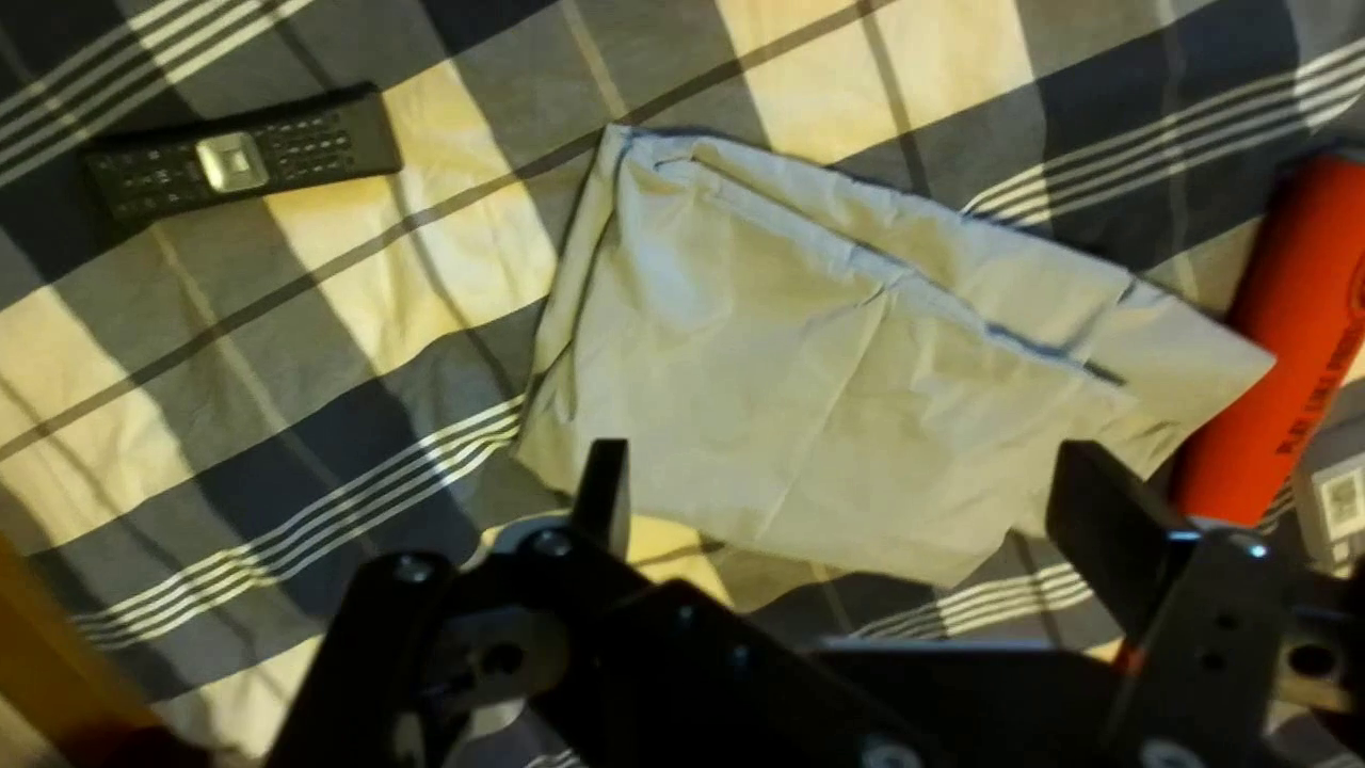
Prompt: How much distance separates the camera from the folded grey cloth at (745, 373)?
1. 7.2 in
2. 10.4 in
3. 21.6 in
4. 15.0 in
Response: 3

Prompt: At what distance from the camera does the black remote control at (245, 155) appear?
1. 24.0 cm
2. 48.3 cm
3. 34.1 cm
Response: 2

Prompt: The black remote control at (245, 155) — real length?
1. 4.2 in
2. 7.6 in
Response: 2

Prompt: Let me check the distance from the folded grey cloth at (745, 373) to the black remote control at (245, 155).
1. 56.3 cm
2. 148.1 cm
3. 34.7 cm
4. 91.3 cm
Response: 3

